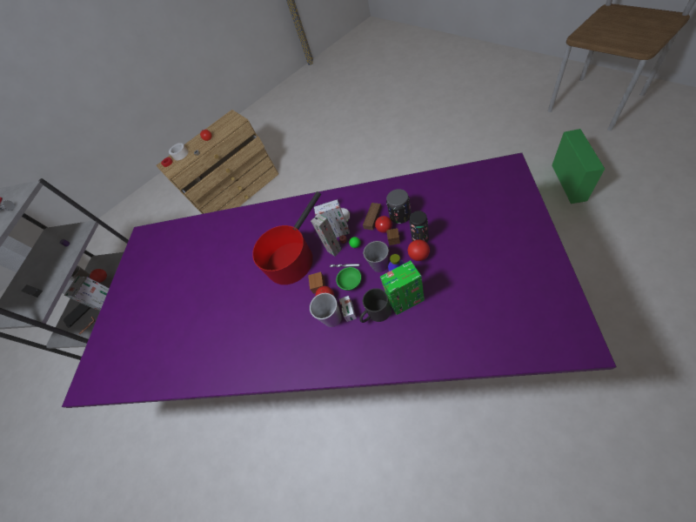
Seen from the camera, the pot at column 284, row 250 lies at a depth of 4 feet.
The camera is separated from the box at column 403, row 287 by 3 feet.
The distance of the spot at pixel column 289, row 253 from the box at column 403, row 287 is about 2 feet.
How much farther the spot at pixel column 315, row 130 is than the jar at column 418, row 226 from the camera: 5 feet.
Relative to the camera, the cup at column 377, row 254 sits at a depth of 4 feet.
